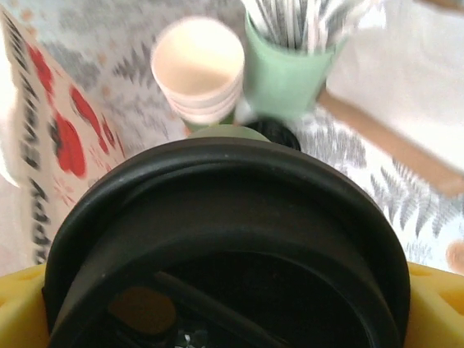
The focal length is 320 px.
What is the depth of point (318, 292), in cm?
6.5
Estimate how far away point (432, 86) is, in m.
0.403
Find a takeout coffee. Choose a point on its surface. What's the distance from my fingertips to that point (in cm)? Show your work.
Where the fingertips would meet: pixel (221, 275), depth ≈ 9.3 cm
Takeout coffee: pixel (223, 228), depth ≈ 5.3 cm
Ahead = object depth - fingertip depth = 5.3 - 9.3 = -4.0 cm
Right of the fingertips ≈ 0.0 cm
Down from the fingertips ≈ -2.3 cm
Straight-line distance = √(ahead² + right² + down²) = √((-4.0)² + 0.0² + (-2.3)²) = 4.6 cm
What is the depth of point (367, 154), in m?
0.424
